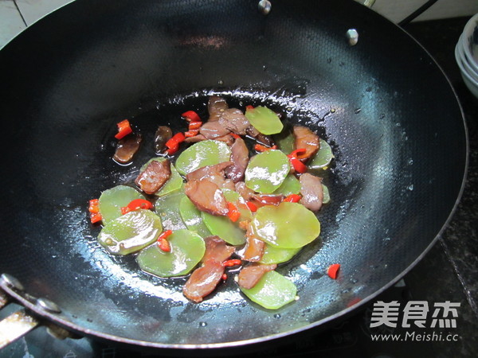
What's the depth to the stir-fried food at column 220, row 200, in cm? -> 46.5 centimeters
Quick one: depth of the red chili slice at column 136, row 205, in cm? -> 48.0 centimeters
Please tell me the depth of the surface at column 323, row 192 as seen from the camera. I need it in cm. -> 48.4 centimeters
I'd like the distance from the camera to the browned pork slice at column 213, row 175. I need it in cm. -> 49.4 centimeters
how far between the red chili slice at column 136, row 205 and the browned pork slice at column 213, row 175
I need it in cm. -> 6.3 centimeters
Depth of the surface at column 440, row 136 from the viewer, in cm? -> 46.2 centimeters
